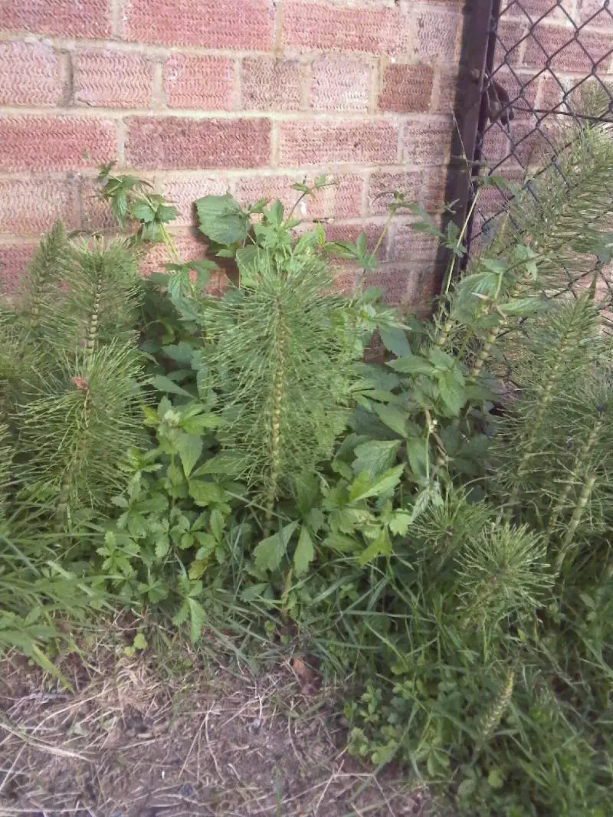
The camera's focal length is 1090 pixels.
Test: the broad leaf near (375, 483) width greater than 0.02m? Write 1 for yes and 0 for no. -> 1
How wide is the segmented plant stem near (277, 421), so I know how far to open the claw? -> About 0.01m.
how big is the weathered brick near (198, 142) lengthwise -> 0.21m or so.
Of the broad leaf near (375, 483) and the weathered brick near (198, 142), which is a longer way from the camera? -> The weathered brick sits farther back.
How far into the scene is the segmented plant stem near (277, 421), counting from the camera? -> I'd say 1.35m.
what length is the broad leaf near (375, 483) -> Estimated 0.08m.
